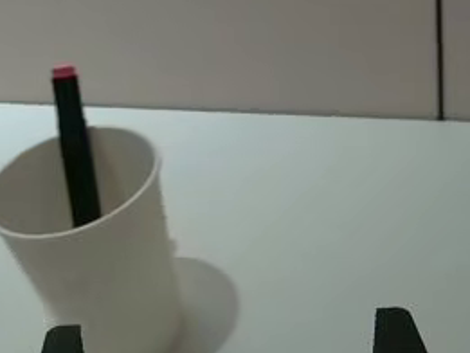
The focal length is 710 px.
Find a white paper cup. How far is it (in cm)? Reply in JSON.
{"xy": [101, 274], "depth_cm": 33.1}
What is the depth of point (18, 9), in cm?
60.6
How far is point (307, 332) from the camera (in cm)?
38.9
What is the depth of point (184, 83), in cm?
58.9
